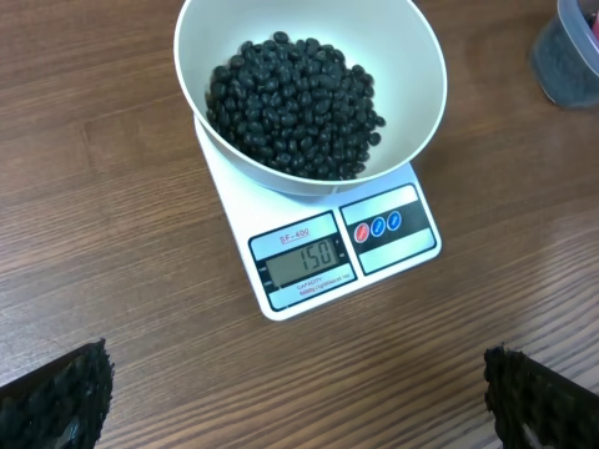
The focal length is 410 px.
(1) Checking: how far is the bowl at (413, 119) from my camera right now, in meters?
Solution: Around 0.275 m
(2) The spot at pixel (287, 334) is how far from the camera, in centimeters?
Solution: Around 29.6 cm
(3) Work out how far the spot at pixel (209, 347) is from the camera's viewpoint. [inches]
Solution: Around 11.2 in
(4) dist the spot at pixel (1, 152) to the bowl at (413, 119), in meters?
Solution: Around 0.296 m
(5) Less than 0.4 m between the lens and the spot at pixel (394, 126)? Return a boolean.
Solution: True
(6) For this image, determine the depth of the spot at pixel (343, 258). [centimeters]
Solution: Around 30.0 cm
